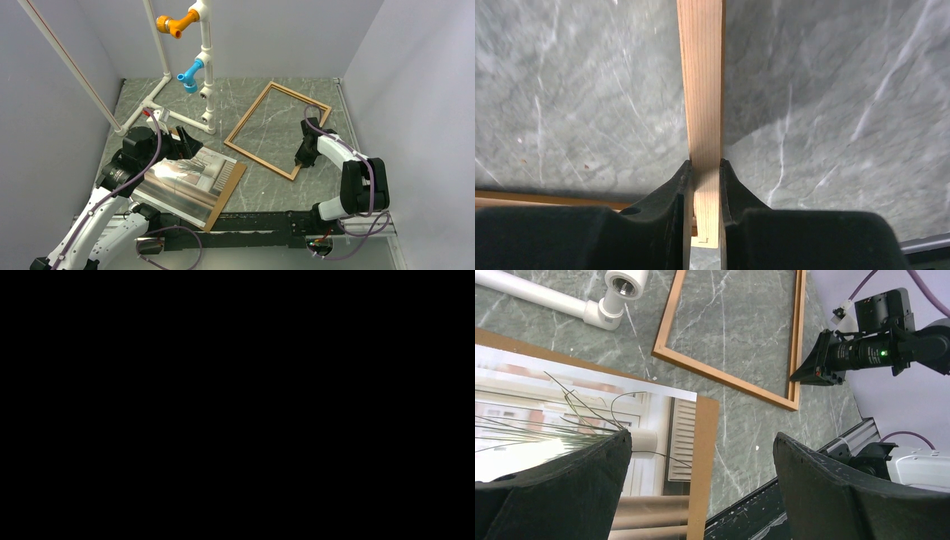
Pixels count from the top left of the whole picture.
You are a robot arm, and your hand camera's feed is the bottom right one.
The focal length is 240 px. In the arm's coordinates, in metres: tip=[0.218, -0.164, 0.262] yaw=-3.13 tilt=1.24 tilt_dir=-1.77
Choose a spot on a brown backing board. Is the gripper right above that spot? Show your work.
Brown backing board: at (706, 462)
Where the gripper would land: (618, 458)
Error right in the image ≈ 0.143 m
Error up in the image ≈ 0.001 m
Image right, in the arm's axes = (cos(yaw), sin(yaw)) = (cos(-3.13), sin(-3.13)) = (-1.000, -0.012)
Image up, in the arm's axes = (-sin(yaw), cos(yaw)) = (0.012, -1.000)
Move = error right · image right + error up · image up = 0.143 · (-1.000, -0.012) + 0.001 · (0.012, -1.000) = (-0.143, -0.003) m
New position = tip + move = (0.218, -0.164) + (-0.143, -0.003) = (0.075, -0.167) m
Length of the move = √((-0.143)² + (-0.003)²) = 0.143 m
Lined up (within 0.02 m)? 0.143 ≥ 0.02, so no
